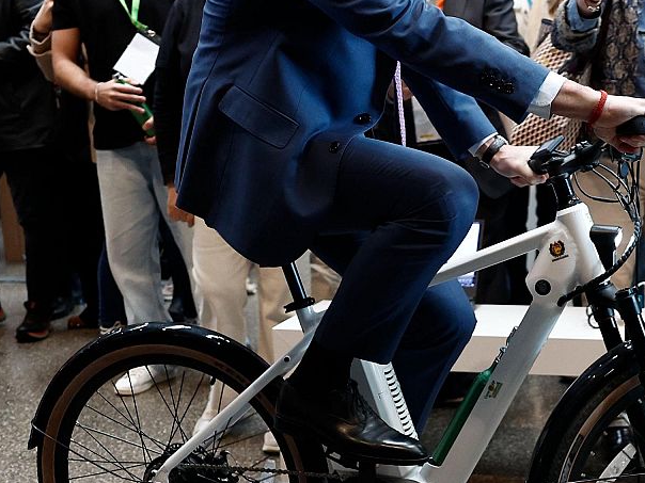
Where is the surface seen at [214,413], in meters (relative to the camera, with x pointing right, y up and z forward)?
(-0.22, -0.36, 2.63)

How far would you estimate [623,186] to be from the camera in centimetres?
202

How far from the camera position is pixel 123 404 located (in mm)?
2895

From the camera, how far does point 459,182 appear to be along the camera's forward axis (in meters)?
1.91

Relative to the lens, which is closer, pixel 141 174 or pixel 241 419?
pixel 241 419

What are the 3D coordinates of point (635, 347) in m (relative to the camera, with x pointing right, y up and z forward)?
(0.51, -0.18, 1.97)

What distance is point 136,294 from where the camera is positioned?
14.2 feet

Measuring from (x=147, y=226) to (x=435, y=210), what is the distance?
256 centimetres

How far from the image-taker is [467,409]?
2179mm

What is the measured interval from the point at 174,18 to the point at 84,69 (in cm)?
103

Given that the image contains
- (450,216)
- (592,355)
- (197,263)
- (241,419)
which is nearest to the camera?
(450,216)

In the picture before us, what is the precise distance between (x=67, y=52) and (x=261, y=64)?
254cm

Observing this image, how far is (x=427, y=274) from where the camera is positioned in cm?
197

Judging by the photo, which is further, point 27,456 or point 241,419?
point 27,456

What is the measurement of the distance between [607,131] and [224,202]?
633mm

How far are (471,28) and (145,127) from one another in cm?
246

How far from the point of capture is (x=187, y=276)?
505 centimetres

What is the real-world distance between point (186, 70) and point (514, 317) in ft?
3.60

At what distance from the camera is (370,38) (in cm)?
185

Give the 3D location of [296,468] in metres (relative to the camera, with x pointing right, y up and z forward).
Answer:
(-0.04, -0.42, 2.31)

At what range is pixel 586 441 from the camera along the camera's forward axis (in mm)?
2031

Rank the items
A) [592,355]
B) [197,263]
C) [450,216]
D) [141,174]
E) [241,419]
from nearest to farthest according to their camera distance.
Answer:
[450,216]
[241,419]
[592,355]
[197,263]
[141,174]

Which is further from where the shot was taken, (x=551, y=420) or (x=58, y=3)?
(x=58, y=3)
